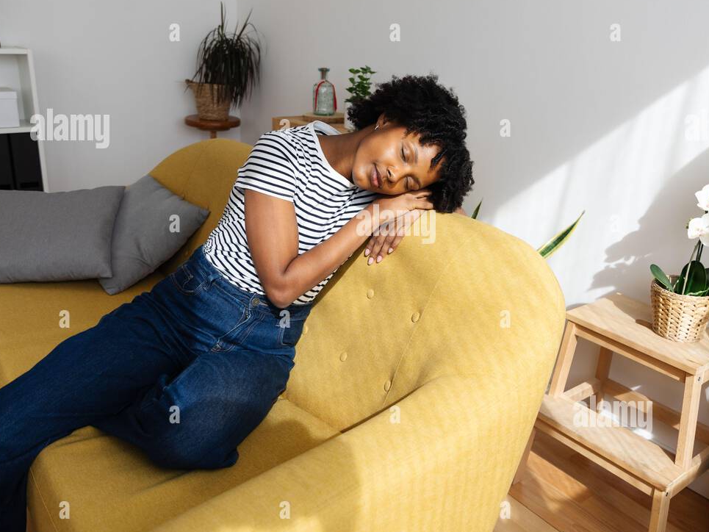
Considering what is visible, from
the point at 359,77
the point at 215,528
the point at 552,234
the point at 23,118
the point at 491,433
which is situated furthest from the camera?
the point at 23,118

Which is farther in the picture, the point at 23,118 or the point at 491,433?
the point at 23,118

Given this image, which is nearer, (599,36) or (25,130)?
(599,36)

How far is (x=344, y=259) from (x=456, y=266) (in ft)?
0.83

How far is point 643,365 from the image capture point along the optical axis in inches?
79.5

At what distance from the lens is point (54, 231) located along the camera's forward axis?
7.71ft

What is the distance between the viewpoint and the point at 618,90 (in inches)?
77.8

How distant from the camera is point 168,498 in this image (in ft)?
4.34

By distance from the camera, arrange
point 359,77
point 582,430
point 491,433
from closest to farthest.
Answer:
point 491,433 → point 582,430 → point 359,77

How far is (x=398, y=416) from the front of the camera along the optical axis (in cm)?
120

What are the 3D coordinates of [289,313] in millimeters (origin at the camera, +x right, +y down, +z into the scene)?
(-153, 113, 1600)

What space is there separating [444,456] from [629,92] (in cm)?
135

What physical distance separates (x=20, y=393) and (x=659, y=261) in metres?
1.72

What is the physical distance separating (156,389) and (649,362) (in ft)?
4.01

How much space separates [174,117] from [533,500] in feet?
10.0

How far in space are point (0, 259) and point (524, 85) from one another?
188 centimetres

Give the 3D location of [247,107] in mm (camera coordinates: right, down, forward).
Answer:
(-641, -959, 4046)

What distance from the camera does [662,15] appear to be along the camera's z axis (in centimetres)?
184

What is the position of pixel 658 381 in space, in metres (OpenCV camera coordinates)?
(0.95, 0.36, 2.02)

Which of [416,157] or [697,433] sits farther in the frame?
[697,433]

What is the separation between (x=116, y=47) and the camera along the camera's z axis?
12.2 ft

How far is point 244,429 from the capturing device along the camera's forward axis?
1448 mm

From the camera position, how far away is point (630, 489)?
6.63 feet
